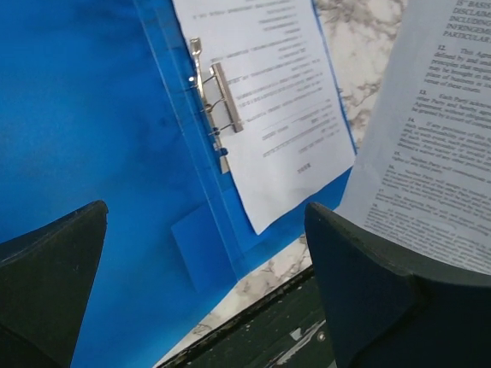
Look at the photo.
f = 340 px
Please find the distance between the folder near x=73, y=109 and the gripper's fingertips. Roughly is fine. Tell me briefly.
=> I estimate 166 millimeters.
Should the TCP slide left or right to align with the sheet near x=417, y=192? Tell me briefly.
=> Confirmed: right.
How far into the scene is the sheet near x=417, y=192, counting from the camera? Roughly is fine. Tell me briefly.
=> Estimated at 252 millimeters.
